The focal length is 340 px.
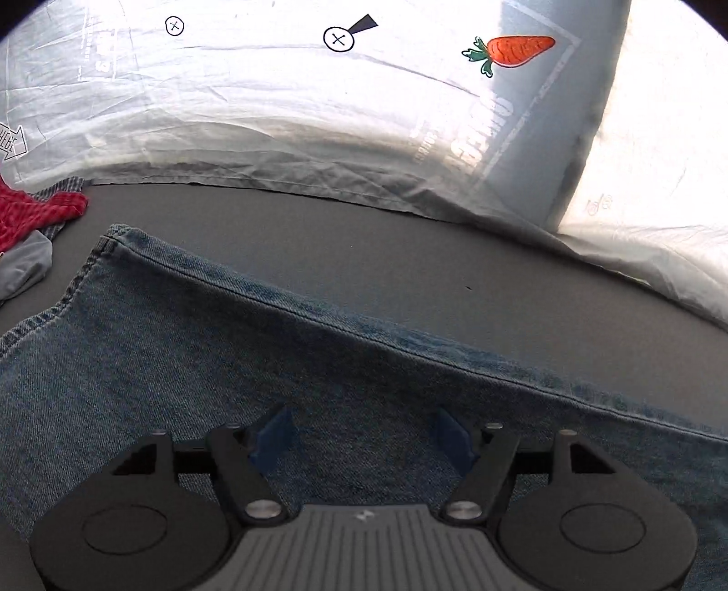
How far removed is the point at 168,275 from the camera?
17.3cm

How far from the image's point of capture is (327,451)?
141mm

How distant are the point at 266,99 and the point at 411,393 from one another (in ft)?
0.998

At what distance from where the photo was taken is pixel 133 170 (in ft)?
1.088

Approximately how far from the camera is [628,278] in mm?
250

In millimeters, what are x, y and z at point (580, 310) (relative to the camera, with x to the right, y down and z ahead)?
(167, -14, 222)

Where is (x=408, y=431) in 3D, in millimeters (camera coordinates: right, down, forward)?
(21, 46, 148)

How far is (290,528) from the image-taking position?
54 mm

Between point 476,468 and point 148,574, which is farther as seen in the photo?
point 476,468

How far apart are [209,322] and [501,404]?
153mm

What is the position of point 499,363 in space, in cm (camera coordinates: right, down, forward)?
(6.8, 1.7, 15.8)

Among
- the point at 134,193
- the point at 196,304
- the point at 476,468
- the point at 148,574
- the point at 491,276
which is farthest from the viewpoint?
the point at 134,193

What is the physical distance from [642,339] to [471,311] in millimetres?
159

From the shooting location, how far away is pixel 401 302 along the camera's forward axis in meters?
0.214

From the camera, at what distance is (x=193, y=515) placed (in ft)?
0.175

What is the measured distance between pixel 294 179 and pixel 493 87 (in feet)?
0.649

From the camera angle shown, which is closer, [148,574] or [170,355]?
[148,574]

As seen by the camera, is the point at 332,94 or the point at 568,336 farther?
the point at 332,94

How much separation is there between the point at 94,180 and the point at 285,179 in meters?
0.329

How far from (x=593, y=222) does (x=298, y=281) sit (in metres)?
0.259

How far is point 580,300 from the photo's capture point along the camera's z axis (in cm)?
22.9

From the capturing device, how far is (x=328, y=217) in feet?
0.892

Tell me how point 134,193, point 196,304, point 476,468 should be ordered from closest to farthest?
1. point 476,468
2. point 196,304
3. point 134,193
